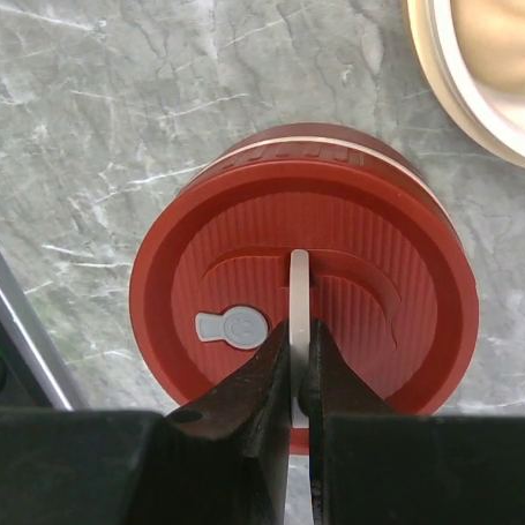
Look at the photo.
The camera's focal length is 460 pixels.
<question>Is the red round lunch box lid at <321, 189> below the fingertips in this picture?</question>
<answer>no</answer>
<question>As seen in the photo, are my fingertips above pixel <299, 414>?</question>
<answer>yes</answer>
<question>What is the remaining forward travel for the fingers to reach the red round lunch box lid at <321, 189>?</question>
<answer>23 mm</answer>
